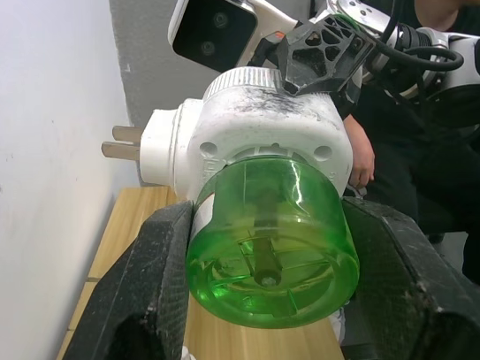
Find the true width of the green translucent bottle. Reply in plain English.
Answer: Something like 1.4 in.
